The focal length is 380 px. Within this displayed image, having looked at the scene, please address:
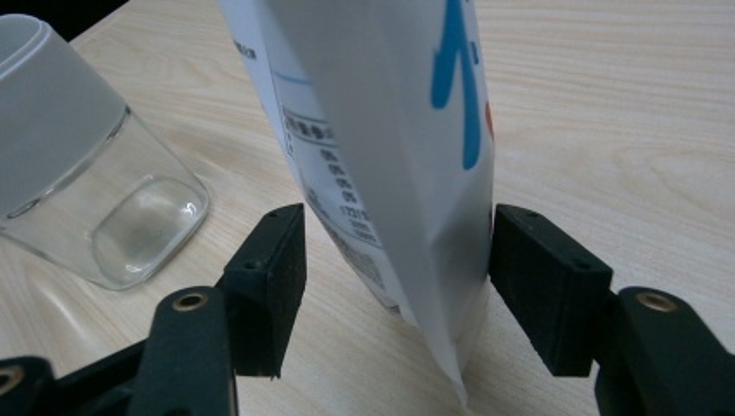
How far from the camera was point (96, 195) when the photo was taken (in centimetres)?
15.7

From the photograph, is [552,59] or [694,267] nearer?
[694,267]

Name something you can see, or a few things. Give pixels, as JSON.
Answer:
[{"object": "pouch", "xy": [390, 156]}]

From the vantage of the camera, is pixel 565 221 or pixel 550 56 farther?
pixel 550 56

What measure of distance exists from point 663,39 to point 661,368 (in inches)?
8.40

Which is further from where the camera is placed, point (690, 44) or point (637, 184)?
point (690, 44)

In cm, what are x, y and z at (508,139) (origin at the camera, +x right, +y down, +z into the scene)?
(6.9, -3.3, 18.2)

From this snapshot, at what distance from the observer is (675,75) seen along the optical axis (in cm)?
17.8

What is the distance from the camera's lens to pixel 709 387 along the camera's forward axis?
1.89 inches

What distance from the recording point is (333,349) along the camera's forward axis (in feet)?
0.474

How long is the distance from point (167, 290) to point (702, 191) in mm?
233

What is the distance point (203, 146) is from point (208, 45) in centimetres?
14.3

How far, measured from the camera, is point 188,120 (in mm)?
269

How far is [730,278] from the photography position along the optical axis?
123mm

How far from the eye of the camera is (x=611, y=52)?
0.198 metres

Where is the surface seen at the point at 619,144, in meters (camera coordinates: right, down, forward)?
(0.111, -0.028, 0.164)

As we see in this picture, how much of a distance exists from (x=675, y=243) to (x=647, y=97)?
79mm

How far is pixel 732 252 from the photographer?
5.03 inches
